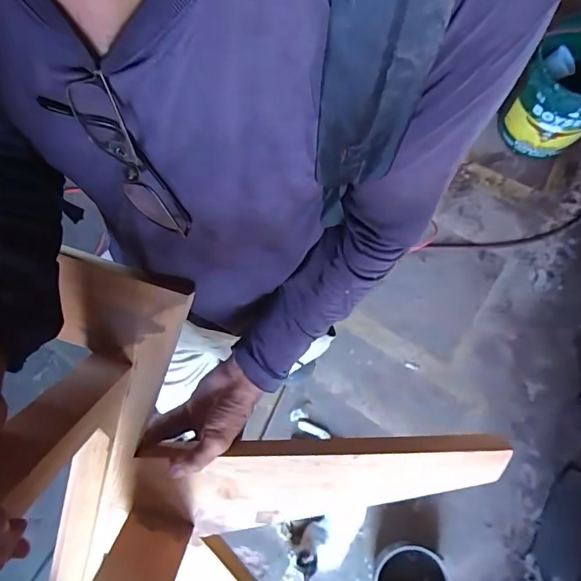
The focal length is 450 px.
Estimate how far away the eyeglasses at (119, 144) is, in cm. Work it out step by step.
Edge pixels: (66, 85), (192, 221)
True size ≈ 12.5 cm
Size in pixels = √((192 - 66)² + (221 - 85)²) = 185 px
Distance = focal length × true size / size in pixels = 450 × 12.5 / 185 = 30.4 cm
